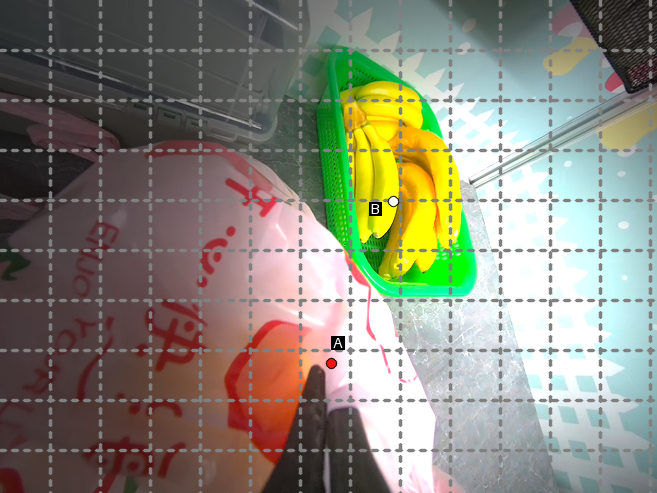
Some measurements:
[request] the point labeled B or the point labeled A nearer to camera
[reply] the point labeled A
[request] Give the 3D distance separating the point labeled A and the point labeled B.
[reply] 32.3 cm
